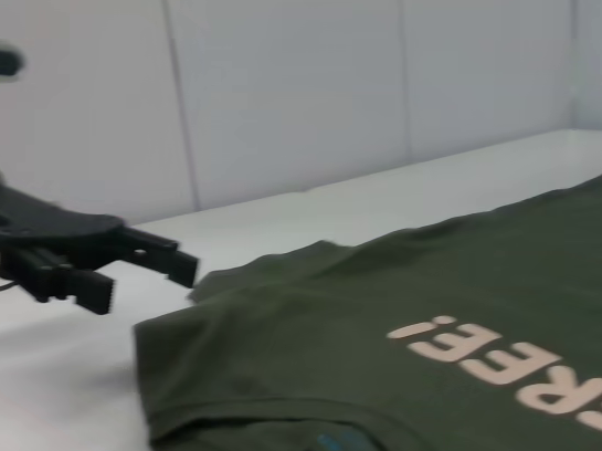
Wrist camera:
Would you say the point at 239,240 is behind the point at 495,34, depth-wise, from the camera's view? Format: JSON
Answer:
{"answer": false}
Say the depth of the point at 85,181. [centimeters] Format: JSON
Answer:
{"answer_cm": 86.2}
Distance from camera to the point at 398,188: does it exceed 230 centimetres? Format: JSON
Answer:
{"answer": false}
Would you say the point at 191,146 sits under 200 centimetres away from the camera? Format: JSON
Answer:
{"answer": true}
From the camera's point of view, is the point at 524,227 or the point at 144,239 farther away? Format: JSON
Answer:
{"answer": "point at 524,227"}
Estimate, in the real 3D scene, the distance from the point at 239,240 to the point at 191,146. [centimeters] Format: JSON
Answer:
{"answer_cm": 22.7}
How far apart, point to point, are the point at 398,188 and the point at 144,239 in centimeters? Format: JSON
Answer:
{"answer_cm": 54.6}
